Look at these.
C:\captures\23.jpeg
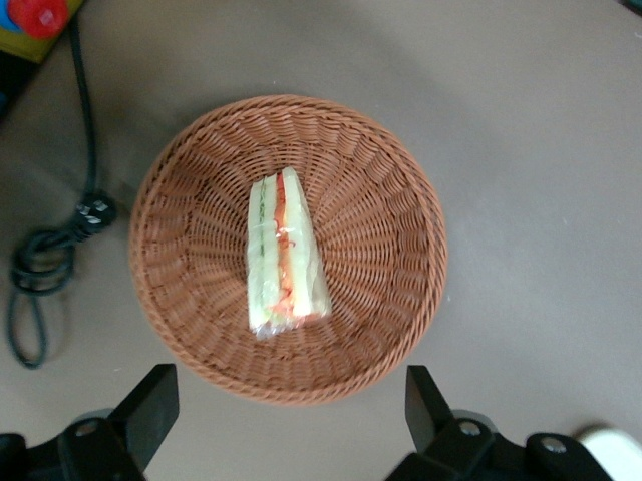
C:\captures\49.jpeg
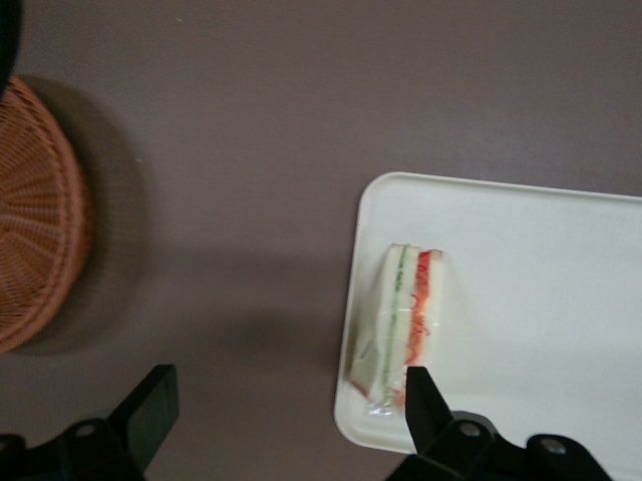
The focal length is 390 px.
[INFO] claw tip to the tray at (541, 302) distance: 28 centimetres
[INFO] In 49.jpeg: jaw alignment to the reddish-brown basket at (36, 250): 28 centimetres to the left and 1 centimetre up
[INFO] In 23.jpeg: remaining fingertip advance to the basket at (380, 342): 21 centimetres
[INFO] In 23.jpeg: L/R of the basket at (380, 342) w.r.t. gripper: right
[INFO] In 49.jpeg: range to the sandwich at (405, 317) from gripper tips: 17 centimetres
